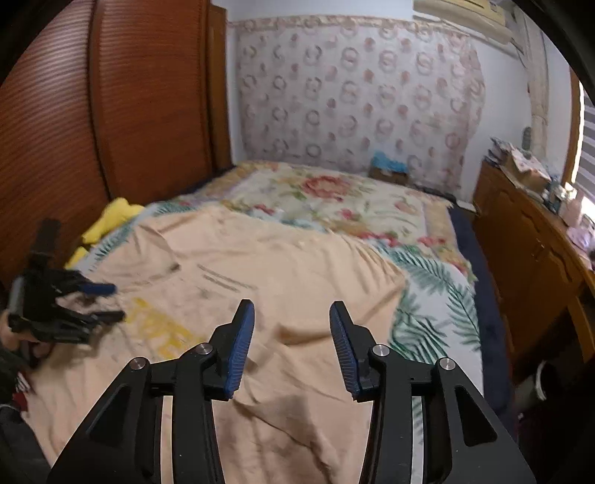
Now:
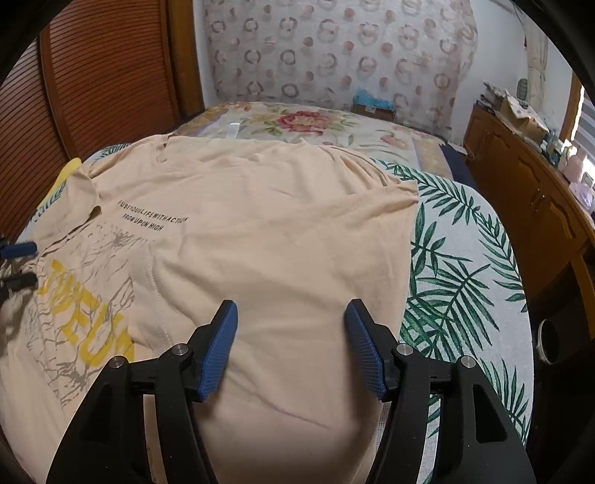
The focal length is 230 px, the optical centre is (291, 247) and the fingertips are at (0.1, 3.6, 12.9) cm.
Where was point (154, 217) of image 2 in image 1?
[231, 282]
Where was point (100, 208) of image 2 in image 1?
[179, 265]
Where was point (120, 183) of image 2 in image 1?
[193, 248]
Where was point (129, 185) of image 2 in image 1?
[202, 252]
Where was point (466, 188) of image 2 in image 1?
[446, 266]
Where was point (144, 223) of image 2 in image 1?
[223, 285]
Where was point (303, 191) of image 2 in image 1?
[331, 275]
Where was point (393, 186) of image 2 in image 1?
[390, 274]
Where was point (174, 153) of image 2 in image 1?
[234, 230]
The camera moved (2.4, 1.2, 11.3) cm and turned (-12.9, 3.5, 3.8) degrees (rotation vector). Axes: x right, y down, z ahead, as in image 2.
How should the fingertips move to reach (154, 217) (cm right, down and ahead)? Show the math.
Match in image 1: (231, 282)
Lens distortion: too large to triangulate
Estimated depth: about 17.1 cm
Right of the camera: about -11.7 cm
Down from the camera: about -2.5 cm
Offset = (right, down, depth) - fingertips = (-11.7, -2.5, 17.1) - (0.1, 3.6, 12.9) = (-11.8, -6.1, 4.2) cm
Between the fingers? no
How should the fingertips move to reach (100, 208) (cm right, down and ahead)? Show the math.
Match in image 1: (179, 265)
Lens distortion: too large to triangulate
Estimated depth: about 18.4 cm
Right of the camera: about -20.9 cm
Down from the camera: about -4.2 cm
Offset = (right, down, depth) - fingertips = (-20.9, -4.2, 18.4) - (0.1, 3.6, 12.9) = (-21.0, -7.8, 5.5) cm
Between the fingers? no
